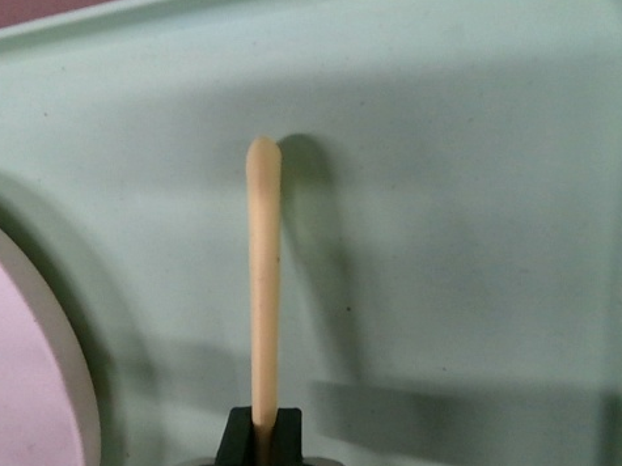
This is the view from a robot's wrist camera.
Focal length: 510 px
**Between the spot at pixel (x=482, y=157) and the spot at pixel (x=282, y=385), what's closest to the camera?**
spot at pixel (x=482, y=157)

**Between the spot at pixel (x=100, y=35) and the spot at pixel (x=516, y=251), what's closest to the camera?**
spot at pixel (x=516, y=251)

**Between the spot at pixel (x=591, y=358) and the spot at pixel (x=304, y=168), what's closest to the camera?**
spot at pixel (x=591, y=358)

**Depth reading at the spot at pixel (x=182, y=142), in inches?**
6.6

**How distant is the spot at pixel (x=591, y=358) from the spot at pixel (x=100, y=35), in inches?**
7.0

